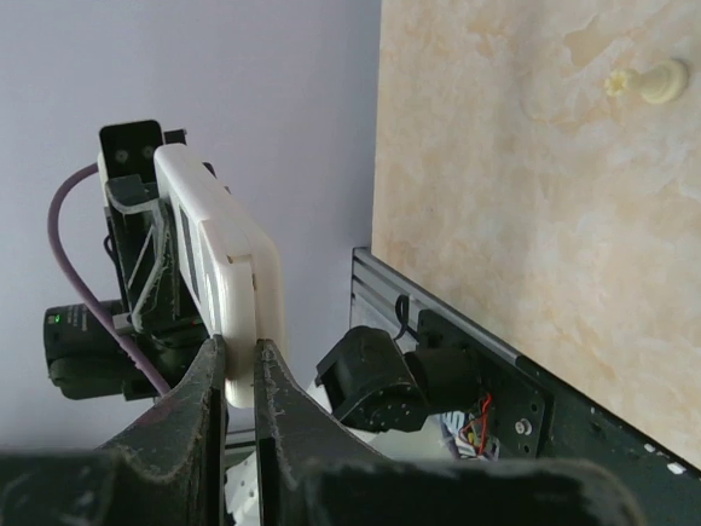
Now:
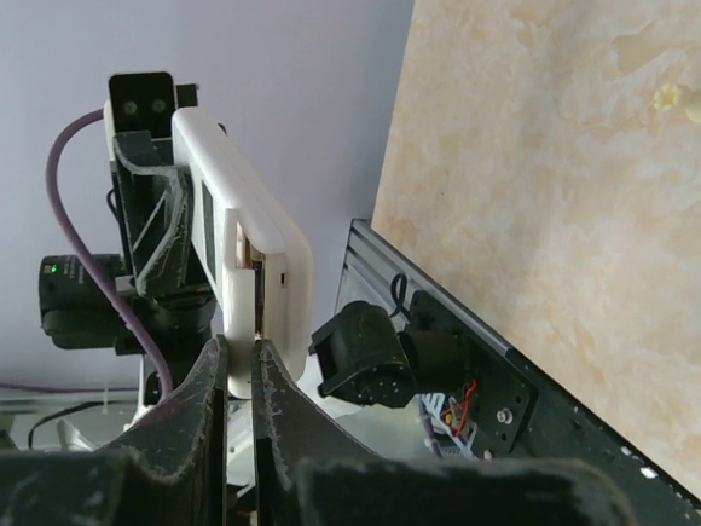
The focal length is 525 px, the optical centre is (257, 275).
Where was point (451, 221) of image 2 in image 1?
[444, 236]
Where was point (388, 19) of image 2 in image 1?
[359, 52]
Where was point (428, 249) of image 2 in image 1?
[427, 267]
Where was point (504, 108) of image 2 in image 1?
[476, 118]
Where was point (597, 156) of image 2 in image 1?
[569, 151]
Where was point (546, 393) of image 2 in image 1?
[561, 397]
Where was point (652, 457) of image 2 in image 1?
[676, 451]
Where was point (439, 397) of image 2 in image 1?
[459, 416]
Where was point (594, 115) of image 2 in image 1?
[559, 112]
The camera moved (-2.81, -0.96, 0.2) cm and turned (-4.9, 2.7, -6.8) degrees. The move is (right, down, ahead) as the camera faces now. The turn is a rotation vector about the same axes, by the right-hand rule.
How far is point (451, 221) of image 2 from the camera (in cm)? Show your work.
Match in image 1: (444, 236)
Lens distortion: small
Without the rotation = (444, 236) rotated by (4.9, -2.7, 6.8) degrees = (424, 212)
Shift in x = 424 - 451 = -27 px
Pixels from centre = 424 - 257 = 167 px
Depth = (focal length · move right - pixels from centre · move ahead) / shift = (525 · (-2.81) - 167 · 0.2) / (-27) = (-1475.25 - 33.4) / (-27) = -1508.65 / (-27) = 55.9 cm
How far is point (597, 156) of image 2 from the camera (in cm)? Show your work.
Match in image 1: (569, 151)
Lens distortion: small
Without the rotation = (569, 151) rotated by (4.9, -2.7, 6.8) degrees = (557, 143)
Shift in x = 557 - 597 = -40 px
Pixels from centre = 557 - 257 = 300 px
Depth = (focal length · move right - pixels from centre · move ahead) / shift = (525 · (-2.81) - 300 · 0.2) / (-40) = (-1475.25 - 60) / (-40) = -1535.25 / (-40) = 38.4 cm
